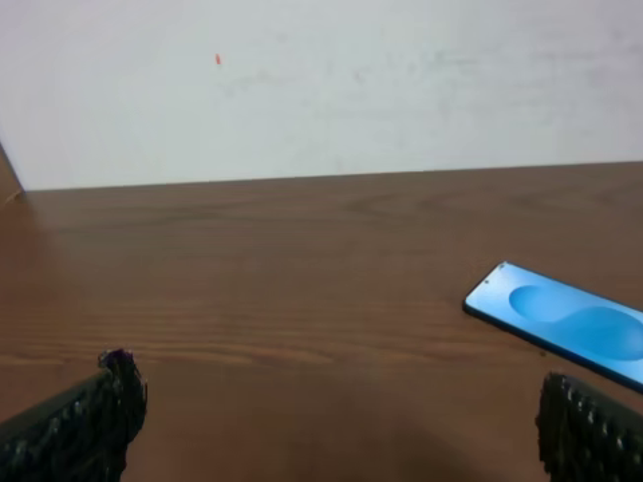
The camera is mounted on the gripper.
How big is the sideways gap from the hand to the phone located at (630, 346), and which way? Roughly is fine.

Right by 20 cm.

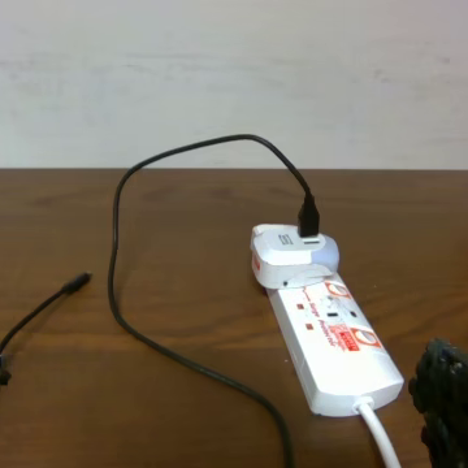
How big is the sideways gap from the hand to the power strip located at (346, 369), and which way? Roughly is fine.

Right by 10 cm.

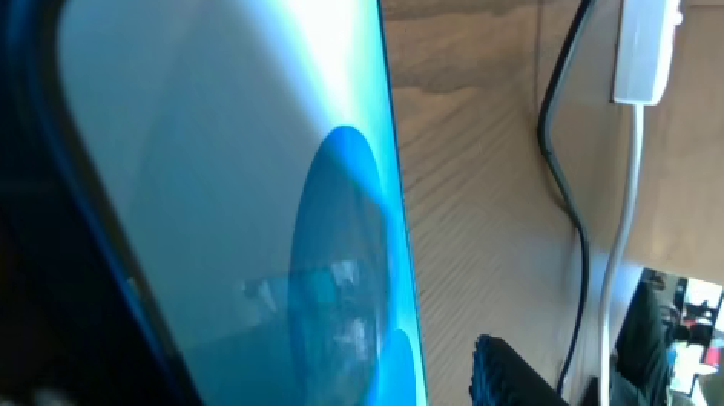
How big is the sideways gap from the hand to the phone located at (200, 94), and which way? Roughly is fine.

Left by 2 cm.

